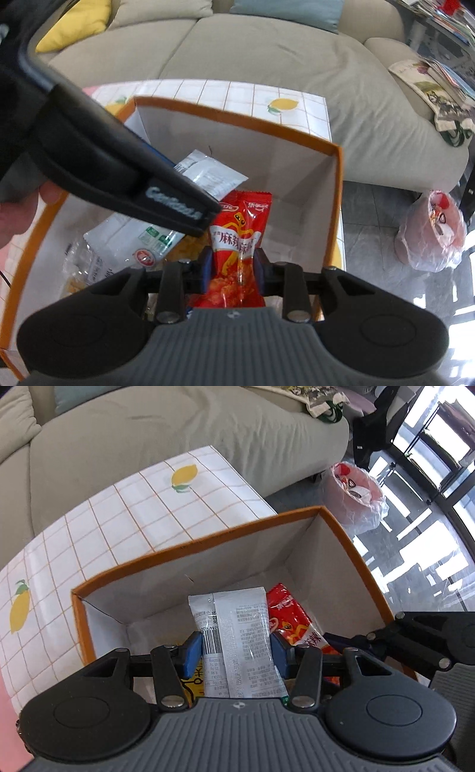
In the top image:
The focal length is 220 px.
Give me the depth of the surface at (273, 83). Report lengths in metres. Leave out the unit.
0.411
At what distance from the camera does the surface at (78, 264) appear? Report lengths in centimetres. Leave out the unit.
16.7
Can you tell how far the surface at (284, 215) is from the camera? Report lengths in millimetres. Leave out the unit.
257
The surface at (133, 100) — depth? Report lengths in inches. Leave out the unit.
7.5
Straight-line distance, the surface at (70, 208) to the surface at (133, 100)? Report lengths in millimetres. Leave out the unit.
122
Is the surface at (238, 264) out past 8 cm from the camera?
yep
